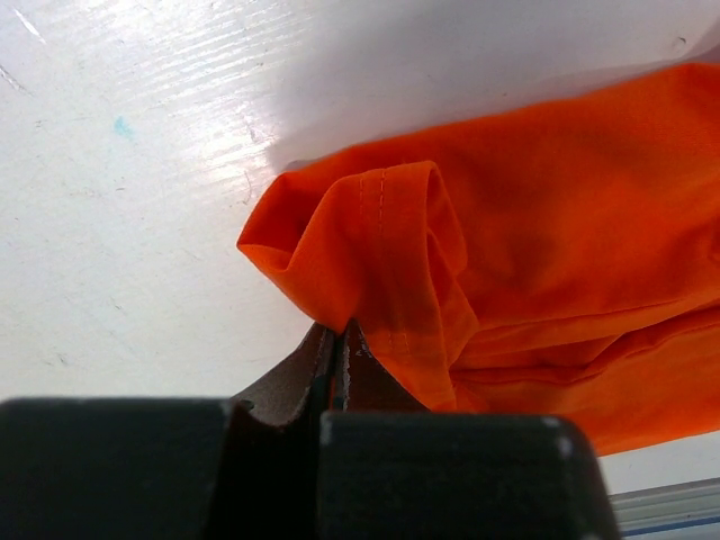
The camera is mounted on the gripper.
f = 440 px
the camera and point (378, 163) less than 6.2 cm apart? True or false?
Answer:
false
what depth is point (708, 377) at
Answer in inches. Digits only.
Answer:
8.7
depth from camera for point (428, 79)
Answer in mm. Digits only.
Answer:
126
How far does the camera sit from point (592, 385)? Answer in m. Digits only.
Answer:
0.209
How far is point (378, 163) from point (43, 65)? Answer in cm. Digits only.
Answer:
9.8
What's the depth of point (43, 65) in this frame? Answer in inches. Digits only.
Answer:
4.7
